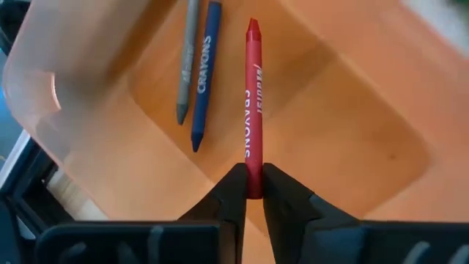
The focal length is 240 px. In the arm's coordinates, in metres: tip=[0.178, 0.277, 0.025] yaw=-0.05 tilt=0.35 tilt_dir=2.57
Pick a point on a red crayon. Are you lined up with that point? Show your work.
Red crayon: pixel (253, 111)
Where the gripper would land: (271, 154)
Error right in the image ≈ -0.001 m
Error up in the image ≈ 0.030 m
Image right, in the arm's axes = (cos(yaw), sin(yaw)) = (cos(-0.05), sin(-0.05)) = (0.999, -0.050)
Image up, in the arm's axes = (-sin(yaw), cos(yaw)) = (0.050, 0.999)
Move = error right × image right + error up × image up = -0.001 × (0.999, -0.050) + 0.030 × (0.050, 0.999) = (0.001, 0.030) m
Goal = tip + move = (0.178, 0.277) + (0.001, 0.030) = (0.179, 0.307) m
Distance to move = √(0.001² + 0.030²) = 0.030 m
Lined up (within 0.02 m)? 0.030 ≥ 0.02, so no
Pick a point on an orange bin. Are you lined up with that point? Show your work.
Orange bin: pixel (367, 76)
Where the gripper would land: (271, 154)
Error right in the image ≈ 0.050 m
Error up in the image ≈ 0.046 m
Image right, in the arm's axes = (cos(yaw), sin(yaw)) = (cos(-0.05), sin(-0.05)) = (0.999, -0.050)
Image up, in the arm's axes = (-sin(yaw), cos(yaw)) = (0.050, 0.999)
Move = error right × image right + error up × image up = 0.050 × (0.999, -0.050) + 0.046 × (0.050, 0.999) = (0.052, 0.043) m
Goal = tip + move = (0.178, 0.277) + (0.052, 0.043) = (0.230, 0.320) m
Distance to move = √(0.052² + 0.043²) = 0.067 m
Lined up (within 0.02 m)? 0.067 ≥ 0.02, so no
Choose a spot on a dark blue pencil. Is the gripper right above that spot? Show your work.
Dark blue pencil: pixel (214, 13)
Where the gripper would land: (271, 154)
Error right in the image ≈ -0.032 m
Error up in the image ≈ 0.081 m
Image right, in the arm's axes = (cos(yaw), sin(yaw)) = (cos(-0.05), sin(-0.05)) = (0.999, -0.050)
Image up, in the arm's axes = (-sin(yaw), cos(yaw)) = (0.050, 0.999)
Move = error right × image right + error up × image up = -0.032 × (0.999, -0.050) + 0.081 × (0.050, 0.999) = (-0.028, 0.083) m
Goal = tip + move = (0.178, 0.277) + (-0.028, 0.083) = (0.150, 0.360) m
Distance to move = √((-0.028)² + 0.083²) = 0.088 m
Lined up (within 0.02 m)? 0.088 ≥ 0.02, so no
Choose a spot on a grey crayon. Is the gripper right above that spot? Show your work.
Grey crayon: pixel (187, 59)
Where the gripper would land: (271, 154)
Error right in the image ≈ -0.049 m
Error up in the image ≈ 0.057 m
Image right, in the arm's axes = (cos(yaw), sin(yaw)) = (cos(-0.05), sin(-0.05)) = (0.999, -0.050)
Image up, in the arm's axes = (-sin(yaw), cos(yaw)) = (0.050, 0.999)
Move = error right × image right + error up × image up = -0.049 × (0.999, -0.050) + 0.057 × (0.050, 0.999) = (-0.046, 0.059) m
Goal = tip + move = (0.178, 0.277) + (-0.046, 0.059) = (0.132, 0.336) m
Distance to move = √((-0.046)² + 0.059²) = 0.075 m
Lined up (within 0.02 m)? 0.075 ≥ 0.02, so no
